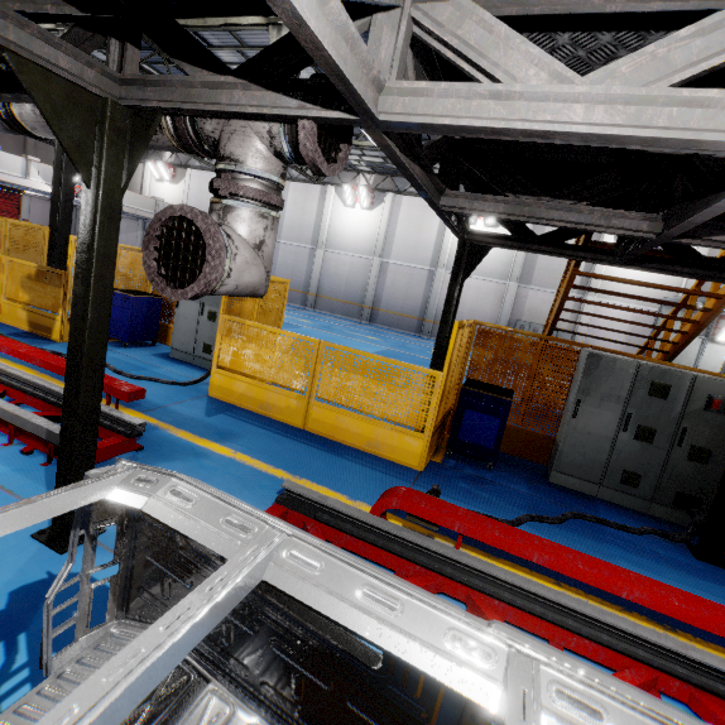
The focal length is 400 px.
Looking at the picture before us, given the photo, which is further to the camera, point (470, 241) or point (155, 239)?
point (470, 241)

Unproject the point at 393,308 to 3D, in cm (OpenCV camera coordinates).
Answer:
(191, -335, 2473)

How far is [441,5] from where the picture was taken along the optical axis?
1.99 meters

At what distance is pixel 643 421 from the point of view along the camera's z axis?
595 cm

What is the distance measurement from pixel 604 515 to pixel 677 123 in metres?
5.56

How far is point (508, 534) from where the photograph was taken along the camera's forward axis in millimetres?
3634

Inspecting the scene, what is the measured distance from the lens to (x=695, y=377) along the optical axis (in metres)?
5.67

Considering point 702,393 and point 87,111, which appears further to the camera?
point 702,393

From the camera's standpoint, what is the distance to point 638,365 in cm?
591

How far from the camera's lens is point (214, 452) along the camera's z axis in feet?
17.4

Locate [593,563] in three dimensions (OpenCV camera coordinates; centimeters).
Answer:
(195, 169, 345)

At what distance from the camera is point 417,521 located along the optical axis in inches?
155

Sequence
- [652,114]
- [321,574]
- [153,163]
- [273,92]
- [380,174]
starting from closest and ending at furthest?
[321,574] < [652,114] < [273,92] < [380,174] < [153,163]

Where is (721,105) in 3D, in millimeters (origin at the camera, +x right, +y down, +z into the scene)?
(1506, -1080, 1626)

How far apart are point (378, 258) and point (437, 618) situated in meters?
24.6

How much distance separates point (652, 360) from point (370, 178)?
21584mm

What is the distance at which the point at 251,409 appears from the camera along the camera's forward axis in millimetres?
7005

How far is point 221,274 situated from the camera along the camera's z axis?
2.58 metres

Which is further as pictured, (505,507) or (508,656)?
(505,507)

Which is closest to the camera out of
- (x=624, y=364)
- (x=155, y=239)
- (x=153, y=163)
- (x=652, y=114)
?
(x=652, y=114)

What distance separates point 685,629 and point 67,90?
657 centimetres

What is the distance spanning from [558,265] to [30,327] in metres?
21.9

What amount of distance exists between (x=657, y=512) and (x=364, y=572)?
689 cm
